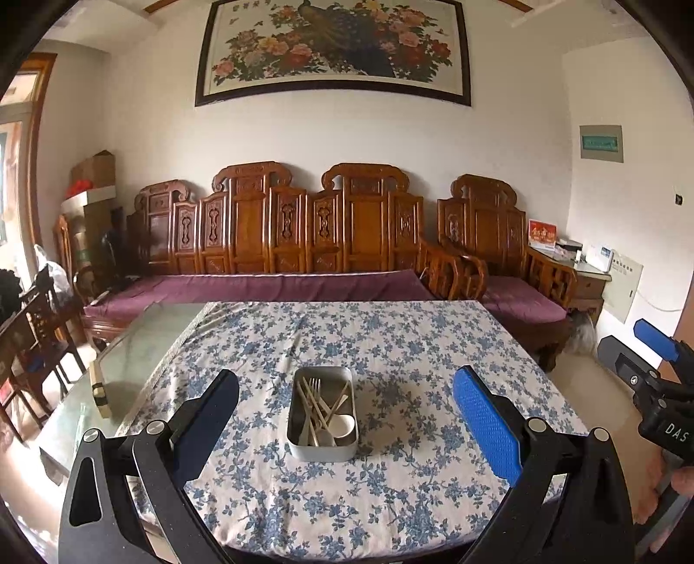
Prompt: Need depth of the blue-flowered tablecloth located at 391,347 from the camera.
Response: 0.73 m

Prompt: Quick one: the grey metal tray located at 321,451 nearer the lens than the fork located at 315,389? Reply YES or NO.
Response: YES

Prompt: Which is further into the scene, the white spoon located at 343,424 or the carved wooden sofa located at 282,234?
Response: the carved wooden sofa

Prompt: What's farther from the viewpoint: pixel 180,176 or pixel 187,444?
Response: pixel 180,176

